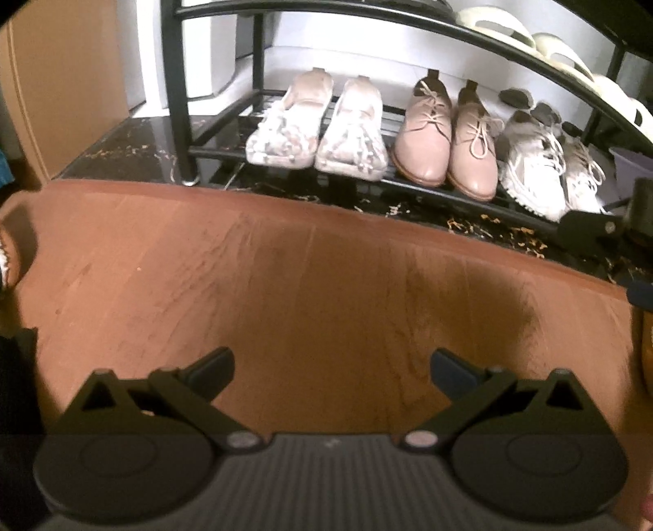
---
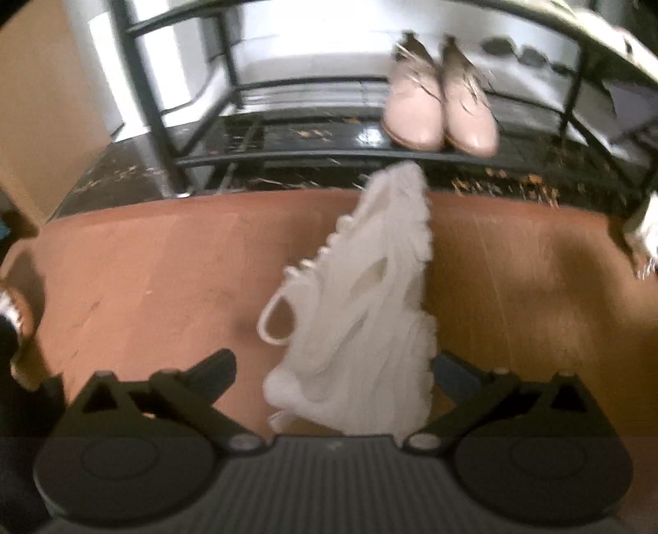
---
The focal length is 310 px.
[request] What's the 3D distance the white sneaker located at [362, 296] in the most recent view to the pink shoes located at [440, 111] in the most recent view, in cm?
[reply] Approx. 31.1 cm
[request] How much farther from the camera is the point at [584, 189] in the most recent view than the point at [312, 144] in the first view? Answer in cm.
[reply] 7.9 cm
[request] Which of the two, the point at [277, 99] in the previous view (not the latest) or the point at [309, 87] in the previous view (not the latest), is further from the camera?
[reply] The point at [277, 99] in the previous view (not the latest)
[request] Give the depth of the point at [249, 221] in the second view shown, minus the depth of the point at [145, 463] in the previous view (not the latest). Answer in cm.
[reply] 30.6 cm
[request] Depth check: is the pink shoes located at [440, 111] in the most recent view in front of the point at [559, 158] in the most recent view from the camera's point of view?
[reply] Yes
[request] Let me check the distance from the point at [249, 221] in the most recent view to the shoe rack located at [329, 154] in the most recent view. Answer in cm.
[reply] Approx. 12.4 cm
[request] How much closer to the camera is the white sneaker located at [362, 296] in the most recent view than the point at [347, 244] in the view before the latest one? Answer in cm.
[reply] 16.9 cm
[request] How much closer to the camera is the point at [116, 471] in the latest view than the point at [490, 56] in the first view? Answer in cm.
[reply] 108.2 cm
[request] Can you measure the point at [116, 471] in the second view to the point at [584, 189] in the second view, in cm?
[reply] Approx. 61.9 cm
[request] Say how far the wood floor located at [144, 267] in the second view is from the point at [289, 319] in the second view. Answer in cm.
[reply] Approx. 20.0 cm
